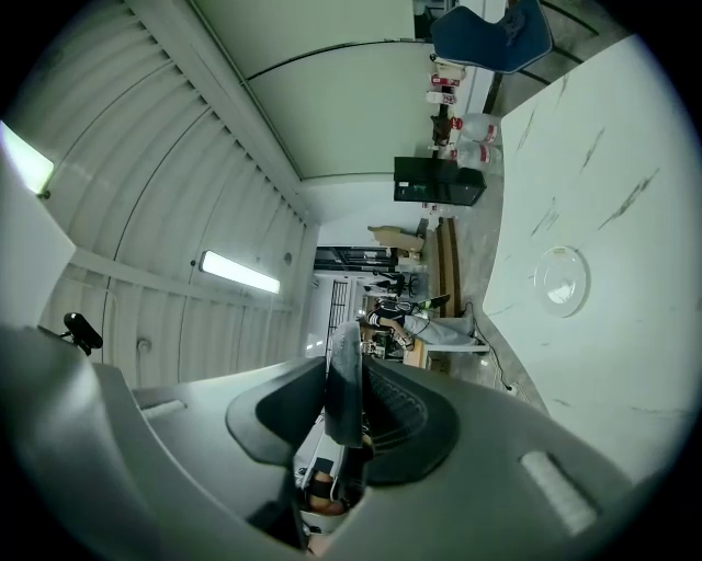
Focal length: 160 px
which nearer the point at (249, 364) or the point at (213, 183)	The point at (213, 183)
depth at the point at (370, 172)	2.47 metres
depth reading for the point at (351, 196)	2.88 metres
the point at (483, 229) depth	1.68 metres
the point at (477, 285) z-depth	1.81 metres
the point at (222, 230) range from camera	1.67 metres
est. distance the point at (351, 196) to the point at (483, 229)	2.19 metres
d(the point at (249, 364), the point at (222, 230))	1.95 metres
